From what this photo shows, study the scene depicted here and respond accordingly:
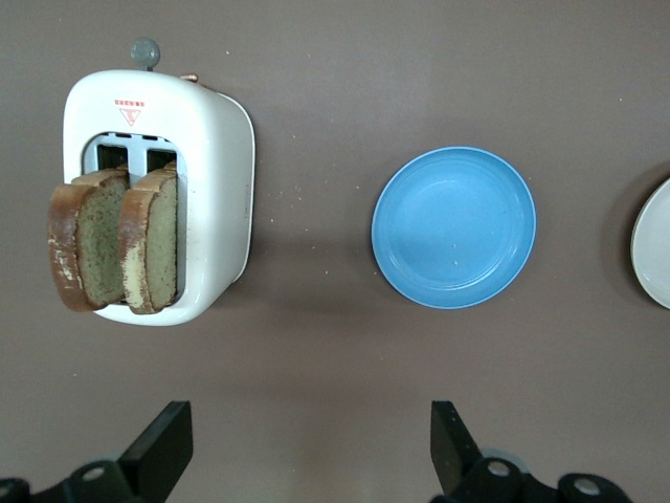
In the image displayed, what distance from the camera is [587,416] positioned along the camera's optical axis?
57.4cm

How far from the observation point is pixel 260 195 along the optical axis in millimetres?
501

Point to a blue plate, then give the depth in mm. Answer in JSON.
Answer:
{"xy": [454, 225], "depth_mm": 505}

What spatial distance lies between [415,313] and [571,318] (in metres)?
0.21

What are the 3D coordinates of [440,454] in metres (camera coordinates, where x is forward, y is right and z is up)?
(0.136, 0.034, -0.067)

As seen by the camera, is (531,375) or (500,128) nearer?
(500,128)

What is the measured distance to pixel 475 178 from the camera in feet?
1.61

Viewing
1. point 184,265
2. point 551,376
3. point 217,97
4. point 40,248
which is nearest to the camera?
point 184,265

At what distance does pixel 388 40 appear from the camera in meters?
0.46

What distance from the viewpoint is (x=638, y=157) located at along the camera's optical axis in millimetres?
490

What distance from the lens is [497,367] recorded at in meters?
0.56

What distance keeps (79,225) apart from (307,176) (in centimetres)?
26.9

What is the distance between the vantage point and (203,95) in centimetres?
34.5

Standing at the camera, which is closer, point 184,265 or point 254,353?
point 184,265

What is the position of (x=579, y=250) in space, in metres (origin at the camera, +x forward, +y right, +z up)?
(0.517, 0.310, 0.006)

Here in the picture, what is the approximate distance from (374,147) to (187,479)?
0.55m

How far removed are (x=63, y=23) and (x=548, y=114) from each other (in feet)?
1.87

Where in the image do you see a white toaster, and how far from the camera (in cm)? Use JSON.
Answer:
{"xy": [219, 178], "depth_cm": 35.6}

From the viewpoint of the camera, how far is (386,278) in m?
0.50
